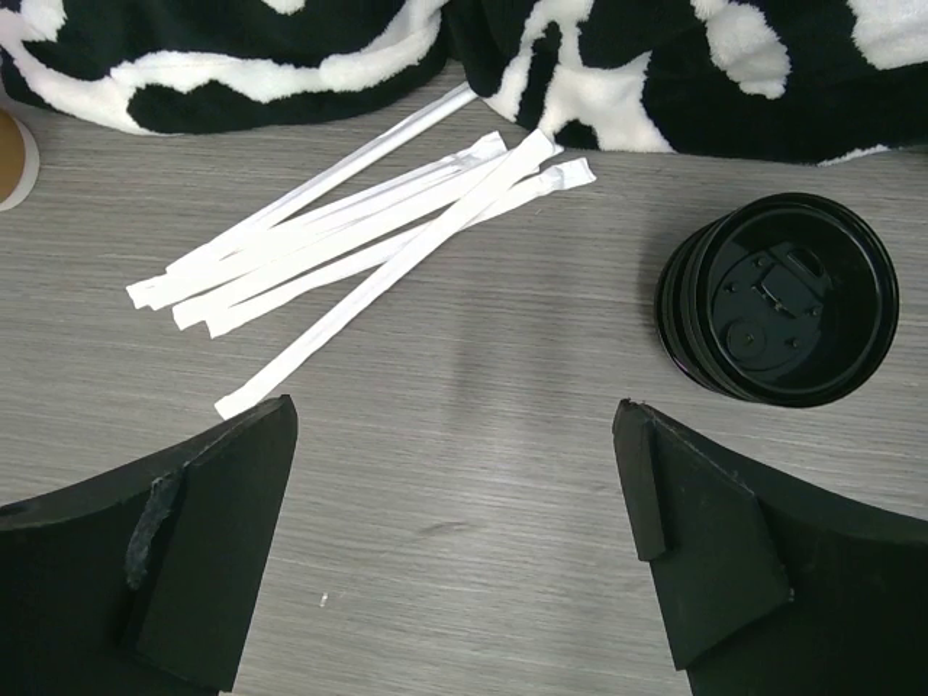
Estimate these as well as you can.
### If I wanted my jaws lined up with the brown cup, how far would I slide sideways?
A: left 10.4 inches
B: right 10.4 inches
A

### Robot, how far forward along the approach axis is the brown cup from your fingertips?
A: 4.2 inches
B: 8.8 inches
B

